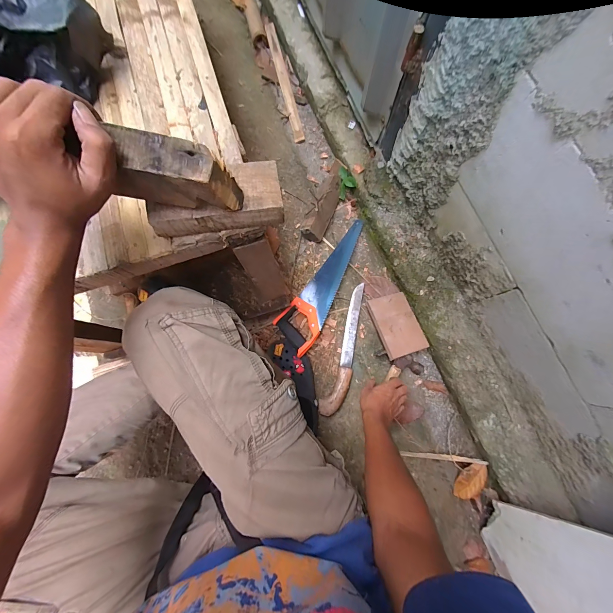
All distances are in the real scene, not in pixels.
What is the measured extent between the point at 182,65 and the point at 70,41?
13.1 cm

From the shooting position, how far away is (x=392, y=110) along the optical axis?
65.9 cm

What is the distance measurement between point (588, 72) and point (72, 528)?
851 millimetres

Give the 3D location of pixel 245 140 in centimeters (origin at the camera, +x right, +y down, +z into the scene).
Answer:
(-19.2, -52.5, 88.0)

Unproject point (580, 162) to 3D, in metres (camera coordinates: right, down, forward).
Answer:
(0.352, -0.185, 0.359)

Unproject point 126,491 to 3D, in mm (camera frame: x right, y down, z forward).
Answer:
(-279, 287, 433)

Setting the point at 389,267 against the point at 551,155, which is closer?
the point at 551,155

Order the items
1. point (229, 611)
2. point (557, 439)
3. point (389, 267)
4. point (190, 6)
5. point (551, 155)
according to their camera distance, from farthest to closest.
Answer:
1. point (389, 267)
2. point (557, 439)
3. point (190, 6)
4. point (551, 155)
5. point (229, 611)

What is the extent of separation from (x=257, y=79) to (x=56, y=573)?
4.146 feet

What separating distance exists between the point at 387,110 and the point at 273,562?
2.841 ft

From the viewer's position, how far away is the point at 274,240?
831 mm

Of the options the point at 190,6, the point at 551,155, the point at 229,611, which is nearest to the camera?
the point at 229,611

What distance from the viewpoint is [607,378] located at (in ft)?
1.412

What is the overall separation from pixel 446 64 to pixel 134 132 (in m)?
0.513

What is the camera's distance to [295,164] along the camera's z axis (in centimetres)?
88.5

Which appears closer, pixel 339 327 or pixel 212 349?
pixel 212 349

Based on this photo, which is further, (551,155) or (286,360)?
(286,360)

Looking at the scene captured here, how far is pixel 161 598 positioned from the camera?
0.900 ft

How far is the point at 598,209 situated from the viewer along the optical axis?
361mm

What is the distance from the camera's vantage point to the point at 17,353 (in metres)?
0.231

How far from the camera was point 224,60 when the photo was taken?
0.971 meters

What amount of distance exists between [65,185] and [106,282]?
0.180 metres

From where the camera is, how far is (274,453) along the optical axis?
1.103 feet
